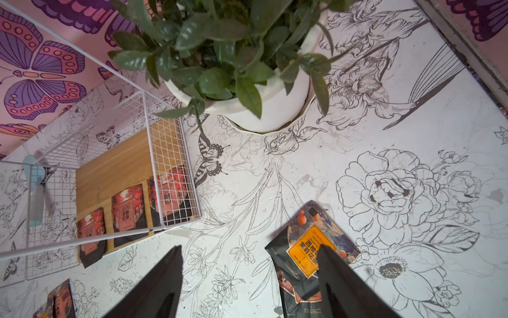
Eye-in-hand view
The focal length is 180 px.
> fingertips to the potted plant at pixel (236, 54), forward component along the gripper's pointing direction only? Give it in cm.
around 6.2cm
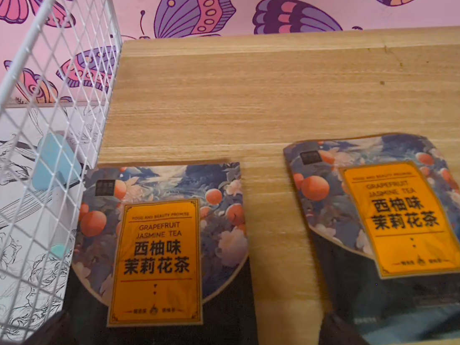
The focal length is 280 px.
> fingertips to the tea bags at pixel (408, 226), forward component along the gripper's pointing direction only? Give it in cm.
around 4.0cm
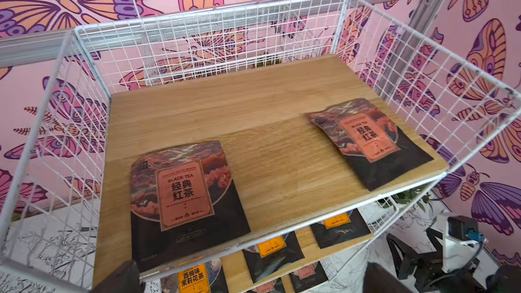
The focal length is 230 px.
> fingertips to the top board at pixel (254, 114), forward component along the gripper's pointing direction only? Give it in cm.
around 16.5cm
